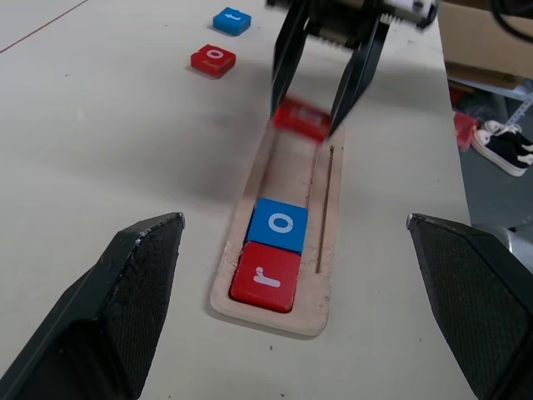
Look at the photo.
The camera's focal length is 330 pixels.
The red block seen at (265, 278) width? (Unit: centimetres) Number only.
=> 2.9
